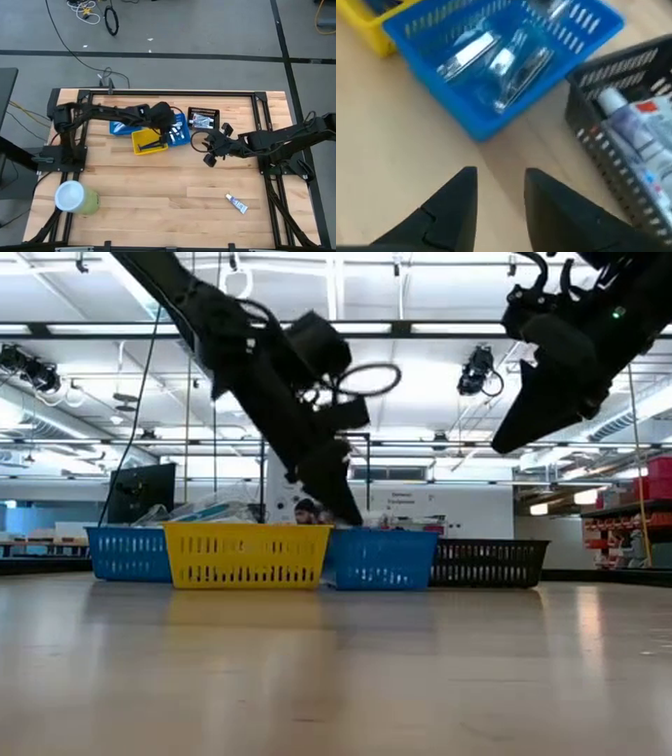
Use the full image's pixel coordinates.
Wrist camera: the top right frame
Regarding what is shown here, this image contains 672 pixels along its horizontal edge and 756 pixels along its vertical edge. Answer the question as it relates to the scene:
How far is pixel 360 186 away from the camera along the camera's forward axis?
22.8cm

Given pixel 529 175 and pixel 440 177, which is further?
pixel 440 177

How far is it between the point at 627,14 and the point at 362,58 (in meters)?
0.267

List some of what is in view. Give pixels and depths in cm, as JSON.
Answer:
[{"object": "white tubes", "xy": [665, 156], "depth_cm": 25.4}]

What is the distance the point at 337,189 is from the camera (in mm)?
224

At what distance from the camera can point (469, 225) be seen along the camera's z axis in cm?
7.8

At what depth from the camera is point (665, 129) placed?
10.59 inches

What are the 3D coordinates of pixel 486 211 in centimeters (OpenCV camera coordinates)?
(-1.3, 6.0, 23.7)

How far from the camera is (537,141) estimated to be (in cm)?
26.9

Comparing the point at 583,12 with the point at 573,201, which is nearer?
the point at 573,201

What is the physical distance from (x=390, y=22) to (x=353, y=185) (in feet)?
0.391

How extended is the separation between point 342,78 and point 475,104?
11.2 cm

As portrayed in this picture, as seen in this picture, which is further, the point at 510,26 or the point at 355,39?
the point at 510,26

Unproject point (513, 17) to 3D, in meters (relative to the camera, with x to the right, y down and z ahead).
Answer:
(0.008, -0.104, 0.321)

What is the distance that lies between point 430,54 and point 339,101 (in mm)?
83

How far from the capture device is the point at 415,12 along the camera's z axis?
0.244 metres

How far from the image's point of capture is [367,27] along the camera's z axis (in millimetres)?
226

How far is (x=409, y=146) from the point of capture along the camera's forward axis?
24.9 centimetres
